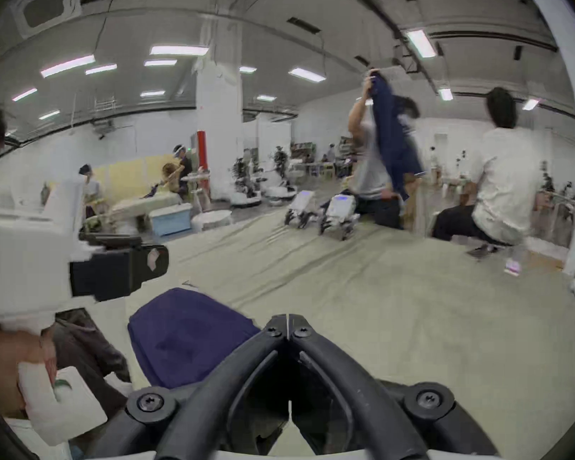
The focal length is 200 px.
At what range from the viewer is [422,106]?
587.9 cm

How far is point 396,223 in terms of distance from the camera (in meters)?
1.099

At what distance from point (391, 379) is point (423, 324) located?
0.168 metres

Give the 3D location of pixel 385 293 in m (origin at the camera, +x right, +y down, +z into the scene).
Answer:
(0.263, 0.170, 0.485)

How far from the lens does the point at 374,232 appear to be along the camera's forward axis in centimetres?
92.5

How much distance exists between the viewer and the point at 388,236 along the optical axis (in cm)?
85.8

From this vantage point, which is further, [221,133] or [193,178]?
[221,133]

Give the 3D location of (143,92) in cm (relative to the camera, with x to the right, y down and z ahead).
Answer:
(-532.2, -502.2, 502.7)

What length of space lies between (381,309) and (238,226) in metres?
0.904

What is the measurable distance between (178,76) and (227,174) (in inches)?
195.38

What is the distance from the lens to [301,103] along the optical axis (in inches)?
364.20

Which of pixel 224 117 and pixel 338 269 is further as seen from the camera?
pixel 224 117

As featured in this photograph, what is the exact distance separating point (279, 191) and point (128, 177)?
144.04 inches

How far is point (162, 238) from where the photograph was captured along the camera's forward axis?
7.967ft

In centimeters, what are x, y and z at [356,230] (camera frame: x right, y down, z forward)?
(34.6, 0.0, 97.0)

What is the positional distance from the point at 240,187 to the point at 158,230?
183.0 centimetres

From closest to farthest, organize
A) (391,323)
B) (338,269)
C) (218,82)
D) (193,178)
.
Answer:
(391,323)
(338,269)
(193,178)
(218,82)

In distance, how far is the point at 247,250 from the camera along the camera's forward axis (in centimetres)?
80.3

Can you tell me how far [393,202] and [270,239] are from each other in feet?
2.795

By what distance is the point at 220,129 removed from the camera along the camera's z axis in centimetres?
399.9

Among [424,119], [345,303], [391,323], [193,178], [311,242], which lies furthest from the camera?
[424,119]

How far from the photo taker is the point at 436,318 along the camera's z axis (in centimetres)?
36.3

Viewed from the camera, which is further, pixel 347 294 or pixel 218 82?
pixel 218 82
